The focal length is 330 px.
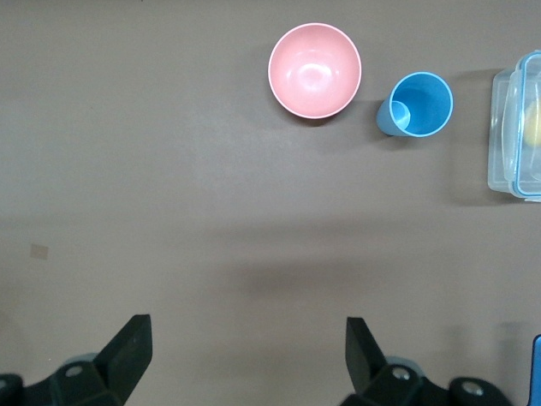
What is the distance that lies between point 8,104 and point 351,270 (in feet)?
2.09

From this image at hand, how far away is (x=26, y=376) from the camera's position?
586mm

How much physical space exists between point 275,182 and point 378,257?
0.22 metres

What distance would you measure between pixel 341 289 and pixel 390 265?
0.09 meters

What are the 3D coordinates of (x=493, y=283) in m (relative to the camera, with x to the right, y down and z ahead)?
(0.380, 0.136, 0.555)

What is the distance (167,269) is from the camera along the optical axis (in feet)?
1.85

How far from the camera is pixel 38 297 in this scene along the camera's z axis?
57.4cm

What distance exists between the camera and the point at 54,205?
561mm

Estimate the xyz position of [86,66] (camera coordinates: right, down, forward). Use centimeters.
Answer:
(-30.1, -22.4, 54.2)

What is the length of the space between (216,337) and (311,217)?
26.4cm

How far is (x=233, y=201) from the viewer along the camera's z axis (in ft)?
1.82

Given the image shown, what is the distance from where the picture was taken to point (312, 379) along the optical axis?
1.884 feet

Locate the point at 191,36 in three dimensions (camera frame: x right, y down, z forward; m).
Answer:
(-0.128, -0.270, 0.535)

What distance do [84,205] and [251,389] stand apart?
0.43 meters

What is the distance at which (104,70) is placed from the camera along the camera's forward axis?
542mm

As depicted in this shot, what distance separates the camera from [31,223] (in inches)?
22.22

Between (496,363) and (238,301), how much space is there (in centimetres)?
46.2

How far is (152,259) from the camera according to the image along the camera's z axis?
564mm

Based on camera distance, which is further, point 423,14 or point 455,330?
point 455,330
